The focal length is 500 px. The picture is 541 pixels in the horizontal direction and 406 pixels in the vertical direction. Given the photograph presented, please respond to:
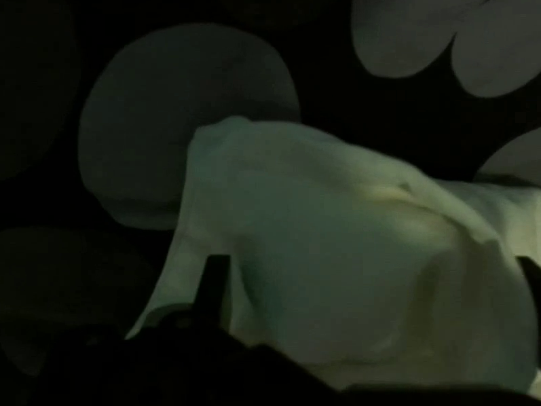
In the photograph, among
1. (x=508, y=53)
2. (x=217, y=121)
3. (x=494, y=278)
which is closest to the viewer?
(x=494, y=278)

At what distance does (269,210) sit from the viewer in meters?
0.174

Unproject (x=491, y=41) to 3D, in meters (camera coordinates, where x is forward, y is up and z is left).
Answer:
(0.200, 0.064, -0.088)

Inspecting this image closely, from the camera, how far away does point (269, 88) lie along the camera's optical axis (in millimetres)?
184

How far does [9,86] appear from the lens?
177 millimetres

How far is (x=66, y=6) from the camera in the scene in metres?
0.168

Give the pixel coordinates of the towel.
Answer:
(327, 242)

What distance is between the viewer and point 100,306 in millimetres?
208

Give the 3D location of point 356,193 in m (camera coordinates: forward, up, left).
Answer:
(0.174, 0.003, -0.030)

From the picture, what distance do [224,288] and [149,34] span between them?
3.57 inches

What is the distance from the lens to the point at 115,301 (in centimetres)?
20.7

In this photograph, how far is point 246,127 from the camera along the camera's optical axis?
0.174 meters

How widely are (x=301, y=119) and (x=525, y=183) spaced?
122 millimetres

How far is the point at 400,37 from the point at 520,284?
97mm

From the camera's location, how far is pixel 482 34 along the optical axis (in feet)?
0.648

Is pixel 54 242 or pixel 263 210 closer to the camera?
pixel 263 210

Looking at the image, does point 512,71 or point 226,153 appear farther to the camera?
point 512,71

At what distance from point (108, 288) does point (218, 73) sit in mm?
98
